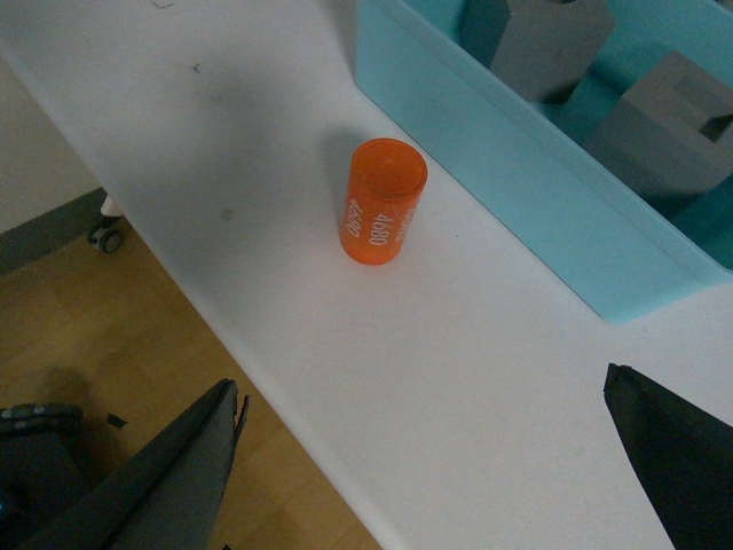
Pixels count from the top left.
From the wrist camera view, is the box near (510, 149) on the gripper's left side? Yes or no?
No
Please report the distance between the fingertips and the orange cylinder.
18.3 centimetres, roughly.
How far does the TCP still need to travel forward to reach the level of the box near (510, 149)?
23.4 centimetres or so.
